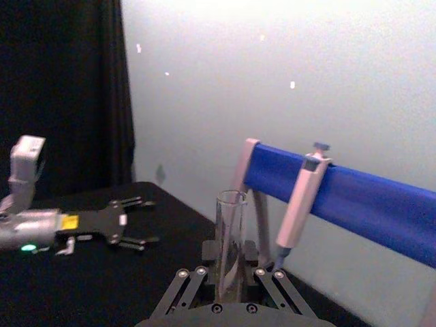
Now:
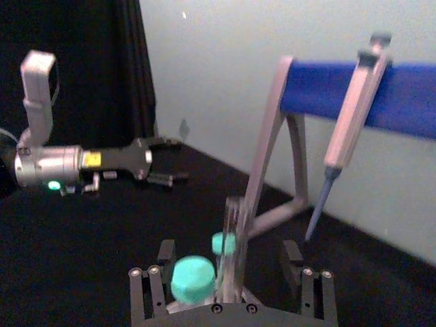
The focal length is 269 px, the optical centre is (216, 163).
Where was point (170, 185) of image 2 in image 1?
[141, 249]
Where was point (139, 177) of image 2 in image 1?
[113, 242]
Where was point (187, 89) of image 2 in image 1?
[165, 139]
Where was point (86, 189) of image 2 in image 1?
[60, 252]
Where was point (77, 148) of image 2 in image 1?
[55, 211]
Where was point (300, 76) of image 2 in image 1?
[262, 159]
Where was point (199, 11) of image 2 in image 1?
[181, 74]
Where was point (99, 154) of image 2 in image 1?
[75, 217]
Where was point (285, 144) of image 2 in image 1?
[252, 203]
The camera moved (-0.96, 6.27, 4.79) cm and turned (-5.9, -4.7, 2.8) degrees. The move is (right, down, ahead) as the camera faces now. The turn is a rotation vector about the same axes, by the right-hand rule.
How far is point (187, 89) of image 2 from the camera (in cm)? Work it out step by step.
In image 1: (165, 139)
Lens distortion: small
Without the rotation = (165, 139) rotated by (5.9, 4.7, -2.8) degrees = (185, 113)
Disparity in y = 113 − 89 = 24 px
Pixels from centre = 113 − 163 = -50 px
Depth = (focal length × move down − pixels from centre × move ahead) ÷ disparity = (269 × 6.27 − (-50) × 4.79) ÷ 24 = (1686.63 − (-239.5)) ÷ 24 = 1926.13 ÷ 24 = 80.3 cm
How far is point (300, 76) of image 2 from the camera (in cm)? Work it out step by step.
In image 1: (262, 159)
Lens distortion: small
Without the rotation = (262, 159) rotated by (5.9, 4.7, -2.8) degrees = (285, 128)
Disparity in y = 128 − 76 = 52 px
Pixels from centre = 128 − 163 = -35 px
Depth = (focal length × move down − pixels from centre × move ahead) ÷ disparity = (269 × 6.27 − (-35) × 4.79) ÷ 52 = (1686.63 − (-167.65)) ÷ 52 = 1854.28 ÷ 52 = 35.7 cm
